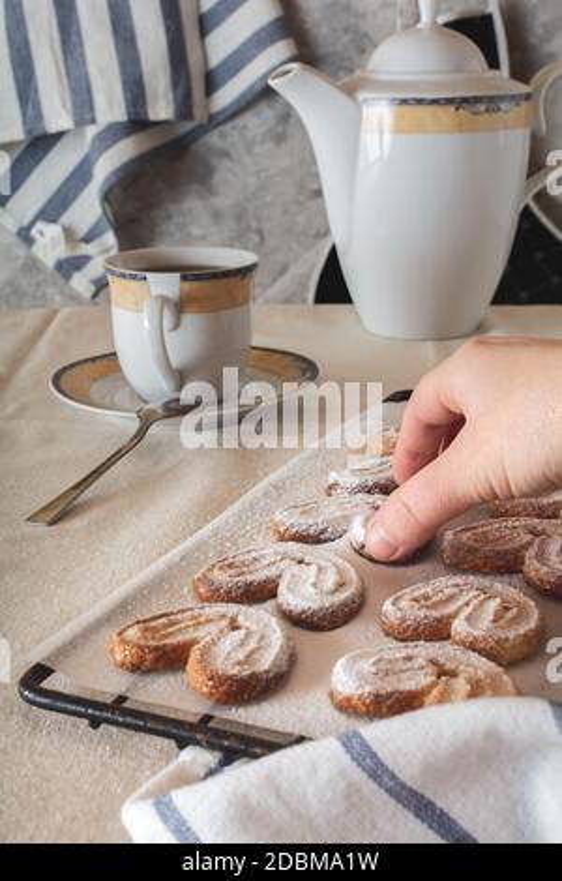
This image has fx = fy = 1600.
1. How far is the saucer at x=126, y=403 from me, looking through this camera? Roughly is fine.
About 0.87 m.
2. Does the spot at x=210, y=62 appear closer to the camera than the white coffee cup at x=180, y=315 in this picture? Write 1 for yes and 0 for no.
0
3. What distance separates the spot at x=514, y=366 from the camera? Roughly is fine.
Maybe 0.66 m.
